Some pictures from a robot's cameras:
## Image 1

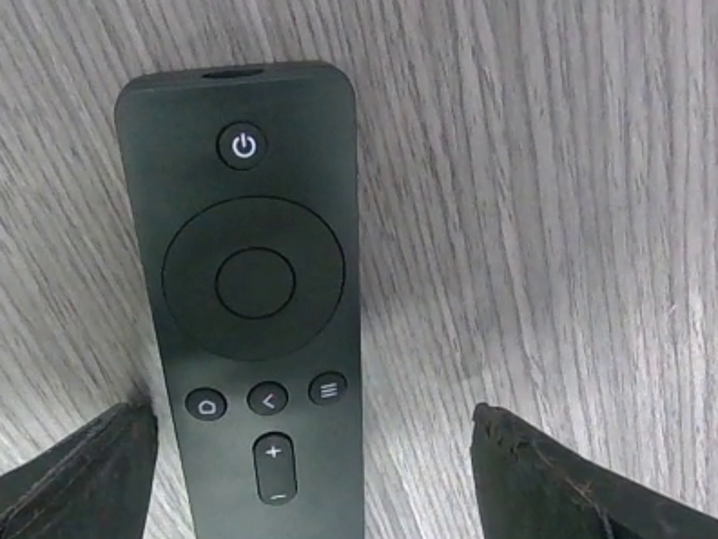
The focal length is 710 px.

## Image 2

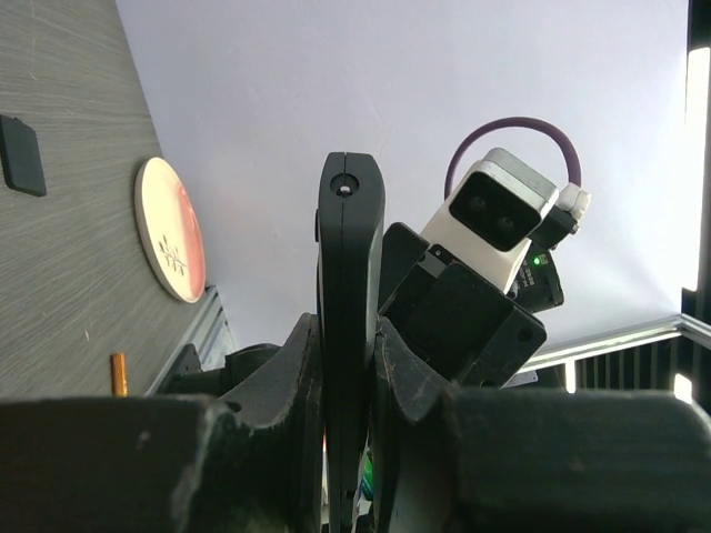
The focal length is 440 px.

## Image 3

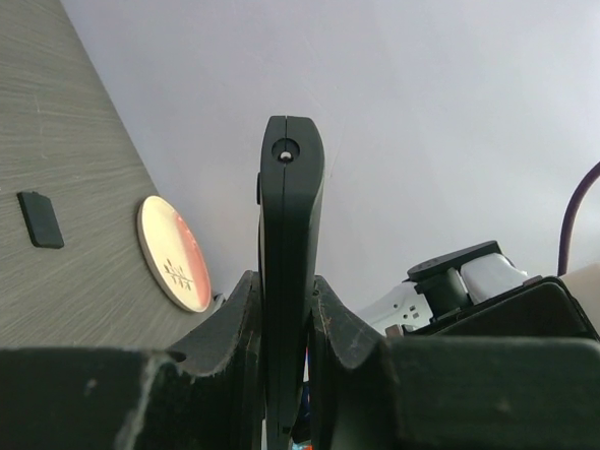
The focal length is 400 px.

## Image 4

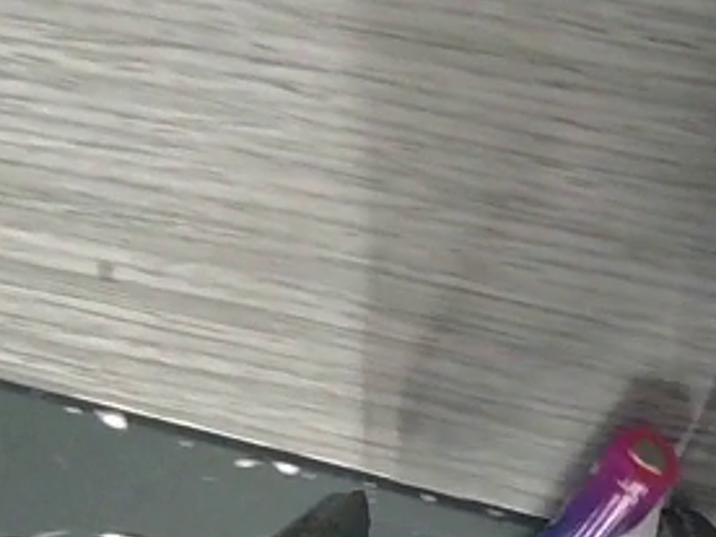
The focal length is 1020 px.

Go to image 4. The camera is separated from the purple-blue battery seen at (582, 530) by 0.14 metres.
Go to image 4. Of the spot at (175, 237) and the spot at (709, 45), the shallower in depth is the spot at (709, 45).
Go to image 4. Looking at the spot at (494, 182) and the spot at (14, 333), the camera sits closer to the spot at (494, 182).
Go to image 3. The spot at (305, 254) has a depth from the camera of 0.08 metres.
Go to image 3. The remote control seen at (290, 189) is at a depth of 0.08 metres.
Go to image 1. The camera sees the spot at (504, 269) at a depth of 0.15 metres.
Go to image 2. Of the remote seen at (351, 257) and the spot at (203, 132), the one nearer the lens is the remote seen at (351, 257).
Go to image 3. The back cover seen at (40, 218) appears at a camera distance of 0.39 metres.
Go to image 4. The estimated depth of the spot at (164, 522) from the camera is 0.18 metres.
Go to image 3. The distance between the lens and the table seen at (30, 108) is 0.46 metres.
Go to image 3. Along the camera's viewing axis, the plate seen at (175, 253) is 0.67 metres out.
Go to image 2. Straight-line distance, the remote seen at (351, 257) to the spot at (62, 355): 0.35 metres.
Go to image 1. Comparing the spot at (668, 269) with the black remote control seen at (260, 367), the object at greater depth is the spot at (668, 269).
